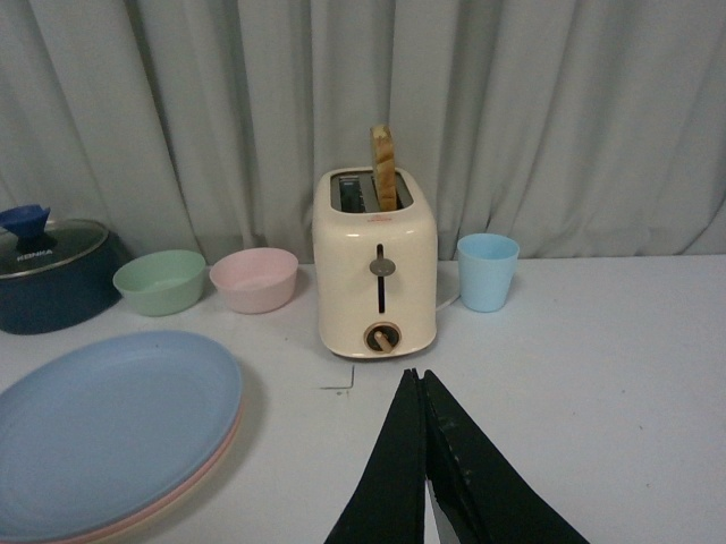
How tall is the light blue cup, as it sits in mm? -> 82 mm
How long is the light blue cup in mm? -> 103 mm
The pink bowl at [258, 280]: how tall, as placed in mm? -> 42 mm
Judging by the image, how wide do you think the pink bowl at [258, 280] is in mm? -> 112 mm
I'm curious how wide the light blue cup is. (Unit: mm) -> 65 mm
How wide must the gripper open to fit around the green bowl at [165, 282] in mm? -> 103 mm
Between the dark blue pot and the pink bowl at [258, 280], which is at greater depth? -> the pink bowl
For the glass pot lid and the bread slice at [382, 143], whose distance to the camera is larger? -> the glass pot lid
